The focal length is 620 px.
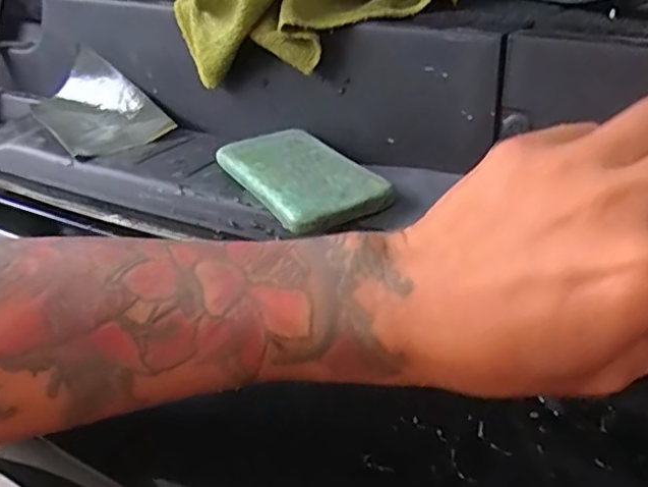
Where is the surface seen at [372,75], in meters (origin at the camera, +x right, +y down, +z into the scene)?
(0.028, -0.097, 0.359)

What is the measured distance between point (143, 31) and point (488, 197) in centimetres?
31.0

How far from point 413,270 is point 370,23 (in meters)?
0.191

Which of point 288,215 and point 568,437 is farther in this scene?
point 288,215

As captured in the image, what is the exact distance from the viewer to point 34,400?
217 mm

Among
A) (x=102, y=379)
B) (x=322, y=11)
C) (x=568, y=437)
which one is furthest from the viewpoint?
(x=322, y=11)

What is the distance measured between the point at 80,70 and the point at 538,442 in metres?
0.414

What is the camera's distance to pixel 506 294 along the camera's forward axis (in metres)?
0.196

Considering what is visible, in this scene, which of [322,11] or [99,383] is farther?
[322,11]

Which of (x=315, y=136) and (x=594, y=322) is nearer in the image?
(x=594, y=322)

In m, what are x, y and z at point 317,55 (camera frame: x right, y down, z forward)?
(-0.004, -0.109, 0.360)

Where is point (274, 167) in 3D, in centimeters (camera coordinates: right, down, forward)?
(-2.7, -4.1, 33.8)

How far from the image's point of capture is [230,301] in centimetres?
21.5

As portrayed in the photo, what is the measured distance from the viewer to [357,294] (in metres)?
0.217

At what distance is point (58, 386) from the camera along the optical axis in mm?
216

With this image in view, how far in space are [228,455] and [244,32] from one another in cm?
23.8

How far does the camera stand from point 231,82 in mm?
398

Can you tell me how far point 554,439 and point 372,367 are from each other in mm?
90

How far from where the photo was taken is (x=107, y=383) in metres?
0.217

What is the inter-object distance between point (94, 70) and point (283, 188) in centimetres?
24.0

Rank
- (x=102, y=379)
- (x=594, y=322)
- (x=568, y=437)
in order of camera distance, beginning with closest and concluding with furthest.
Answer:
(x=594, y=322) < (x=102, y=379) < (x=568, y=437)

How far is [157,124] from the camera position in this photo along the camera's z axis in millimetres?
425

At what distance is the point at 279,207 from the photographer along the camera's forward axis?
0.303m
